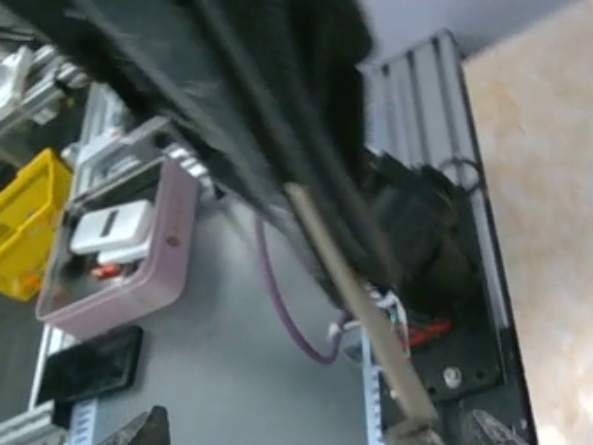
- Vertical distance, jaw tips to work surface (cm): 37.2
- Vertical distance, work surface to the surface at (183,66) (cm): 41.2
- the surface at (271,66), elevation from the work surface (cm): 40.3
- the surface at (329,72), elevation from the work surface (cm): 37.2
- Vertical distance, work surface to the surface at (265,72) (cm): 40.4
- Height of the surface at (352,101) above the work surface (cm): 36.5
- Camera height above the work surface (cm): 48.5
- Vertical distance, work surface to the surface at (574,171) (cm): 0.0
